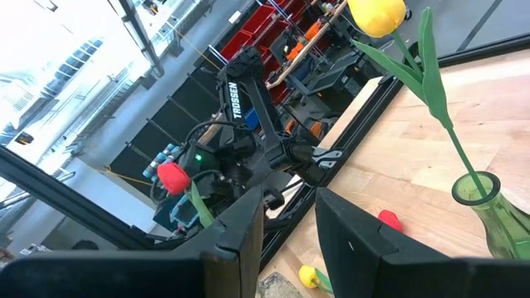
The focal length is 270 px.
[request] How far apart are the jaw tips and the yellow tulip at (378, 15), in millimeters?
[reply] 180
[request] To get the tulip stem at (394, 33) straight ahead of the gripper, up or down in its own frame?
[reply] up
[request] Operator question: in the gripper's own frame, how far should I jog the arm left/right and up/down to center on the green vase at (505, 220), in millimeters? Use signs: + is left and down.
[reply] -199, 83
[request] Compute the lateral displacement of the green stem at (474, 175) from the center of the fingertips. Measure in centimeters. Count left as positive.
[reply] -17.2
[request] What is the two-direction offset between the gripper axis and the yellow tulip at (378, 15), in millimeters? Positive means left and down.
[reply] -78, -83
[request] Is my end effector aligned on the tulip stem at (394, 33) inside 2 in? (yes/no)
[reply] no
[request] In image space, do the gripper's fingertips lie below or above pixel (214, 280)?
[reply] above
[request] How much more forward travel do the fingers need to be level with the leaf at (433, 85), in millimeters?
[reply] 126
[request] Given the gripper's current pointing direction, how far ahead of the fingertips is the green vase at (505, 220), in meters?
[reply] 0.100
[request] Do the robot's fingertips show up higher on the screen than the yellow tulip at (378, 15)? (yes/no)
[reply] no
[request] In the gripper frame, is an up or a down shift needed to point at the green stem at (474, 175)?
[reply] down
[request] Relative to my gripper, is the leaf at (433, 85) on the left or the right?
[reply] right
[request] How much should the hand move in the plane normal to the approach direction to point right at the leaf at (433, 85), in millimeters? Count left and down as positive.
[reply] -126, -29
